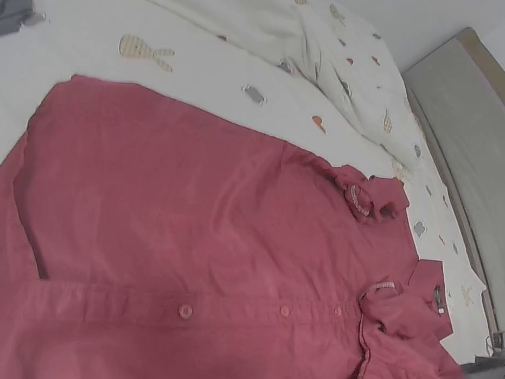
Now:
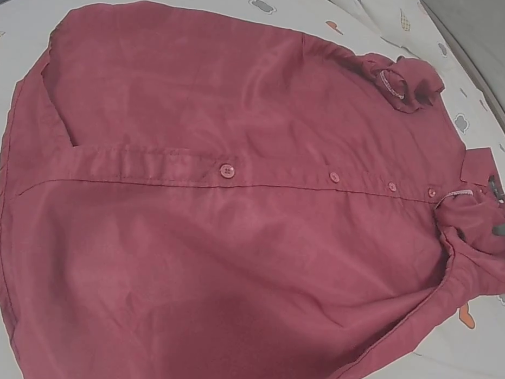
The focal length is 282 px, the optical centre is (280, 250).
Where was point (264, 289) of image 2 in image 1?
out of view
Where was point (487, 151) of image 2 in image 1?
[439, 263]
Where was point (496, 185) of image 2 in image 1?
[440, 294]
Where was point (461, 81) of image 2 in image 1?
[429, 177]
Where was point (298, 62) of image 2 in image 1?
[275, 173]
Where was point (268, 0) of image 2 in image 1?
[261, 88]
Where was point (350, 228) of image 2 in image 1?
[289, 360]
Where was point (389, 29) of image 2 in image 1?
[371, 128]
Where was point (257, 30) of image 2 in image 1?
[242, 133]
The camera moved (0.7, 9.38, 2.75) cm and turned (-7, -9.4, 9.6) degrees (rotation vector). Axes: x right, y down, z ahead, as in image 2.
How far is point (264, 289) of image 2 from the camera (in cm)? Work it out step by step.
In image 1: out of view, so can't triangulate
Estimated depth ≈ 20.0 cm
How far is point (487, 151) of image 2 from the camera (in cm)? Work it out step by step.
In image 1: (439, 263)
Lens distortion: too large to triangulate
Estimated depth ≈ 44.2 cm
